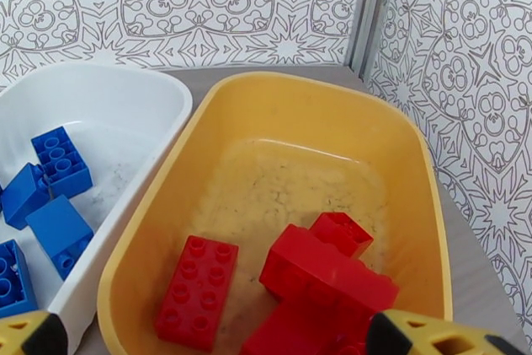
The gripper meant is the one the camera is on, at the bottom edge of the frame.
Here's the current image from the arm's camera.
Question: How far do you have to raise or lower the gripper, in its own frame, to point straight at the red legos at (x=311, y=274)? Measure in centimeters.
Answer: down 2.8 cm

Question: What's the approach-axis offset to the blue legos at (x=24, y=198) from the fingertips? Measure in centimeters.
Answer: ~12.3 cm

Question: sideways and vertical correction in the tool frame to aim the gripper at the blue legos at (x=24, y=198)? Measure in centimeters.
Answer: left 13.7 cm, then down 3.5 cm

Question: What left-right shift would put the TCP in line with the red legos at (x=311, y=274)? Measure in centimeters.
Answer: right 3.8 cm

